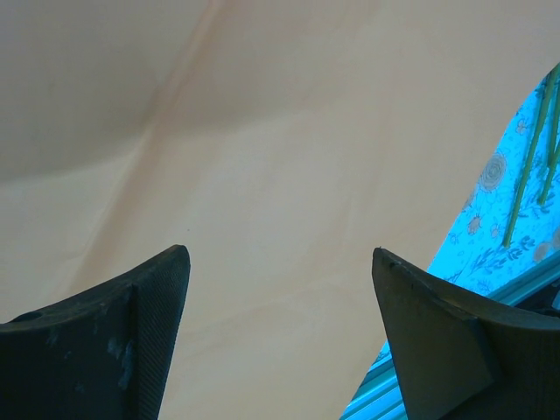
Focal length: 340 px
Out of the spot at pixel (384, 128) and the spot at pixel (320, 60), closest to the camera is the spot at pixel (320, 60).
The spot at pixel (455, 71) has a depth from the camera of 28 cm.
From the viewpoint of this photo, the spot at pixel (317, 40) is 22 cm away.
